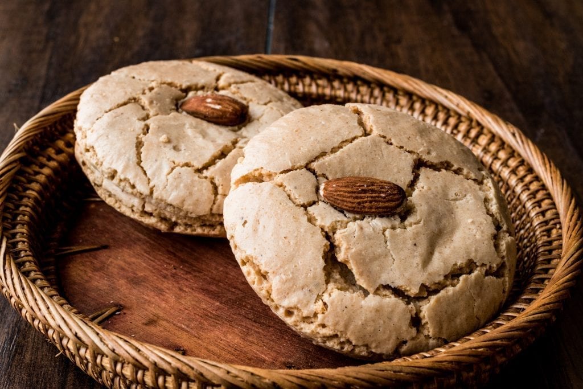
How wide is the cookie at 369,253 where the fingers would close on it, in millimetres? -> roughly 81 millimetres
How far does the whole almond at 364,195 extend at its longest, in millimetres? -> roughly 23 millimetres
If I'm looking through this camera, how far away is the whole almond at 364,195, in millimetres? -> roughly 244 millimetres
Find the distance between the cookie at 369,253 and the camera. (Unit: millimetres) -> roughly 239 millimetres
